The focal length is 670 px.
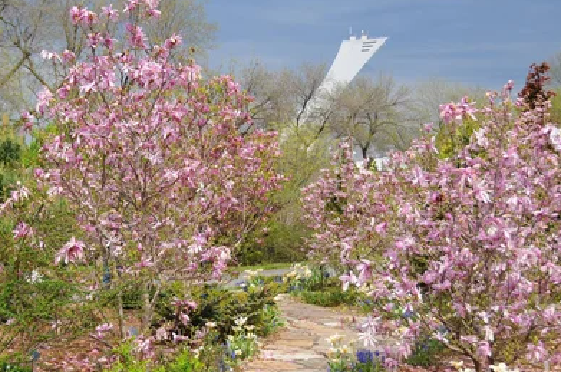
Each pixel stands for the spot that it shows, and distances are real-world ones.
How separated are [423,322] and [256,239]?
27.4 feet

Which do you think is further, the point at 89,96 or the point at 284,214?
the point at 284,214

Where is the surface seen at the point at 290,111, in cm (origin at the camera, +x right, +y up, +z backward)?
(58, 442, -3981)

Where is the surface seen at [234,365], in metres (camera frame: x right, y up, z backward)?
(-0.36, -1.38, -5.17)

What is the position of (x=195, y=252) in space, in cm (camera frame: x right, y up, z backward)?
(-78, -60, -611)

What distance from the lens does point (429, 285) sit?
580 cm

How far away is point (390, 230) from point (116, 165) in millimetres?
2508

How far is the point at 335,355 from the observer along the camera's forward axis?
6278 millimetres

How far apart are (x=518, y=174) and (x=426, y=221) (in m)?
0.80

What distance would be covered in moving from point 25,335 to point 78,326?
53 cm

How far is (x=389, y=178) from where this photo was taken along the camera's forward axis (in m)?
9.24

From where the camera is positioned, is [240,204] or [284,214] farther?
[284,214]

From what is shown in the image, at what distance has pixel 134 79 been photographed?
18.4 feet

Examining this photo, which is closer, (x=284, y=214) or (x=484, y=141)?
(x=484, y=141)

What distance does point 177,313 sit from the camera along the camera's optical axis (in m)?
6.66

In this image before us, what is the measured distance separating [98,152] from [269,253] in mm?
14331

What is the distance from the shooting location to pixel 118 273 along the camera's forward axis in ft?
20.6

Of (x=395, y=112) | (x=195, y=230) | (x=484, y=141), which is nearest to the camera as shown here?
(x=484, y=141)

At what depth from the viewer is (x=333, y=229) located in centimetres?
1156

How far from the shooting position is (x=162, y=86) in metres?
5.78

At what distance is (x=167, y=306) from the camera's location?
22.4 ft

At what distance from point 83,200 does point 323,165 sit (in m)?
15.2

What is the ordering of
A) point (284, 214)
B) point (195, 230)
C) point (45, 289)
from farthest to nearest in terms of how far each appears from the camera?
point (284, 214) → point (195, 230) → point (45, 289)
